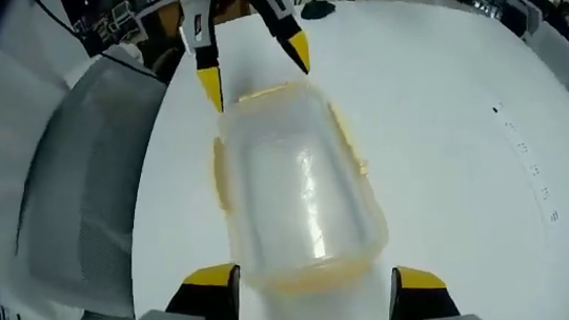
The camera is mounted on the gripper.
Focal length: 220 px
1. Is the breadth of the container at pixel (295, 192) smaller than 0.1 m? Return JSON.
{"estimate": false}
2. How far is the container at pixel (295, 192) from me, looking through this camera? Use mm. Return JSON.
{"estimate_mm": 239}
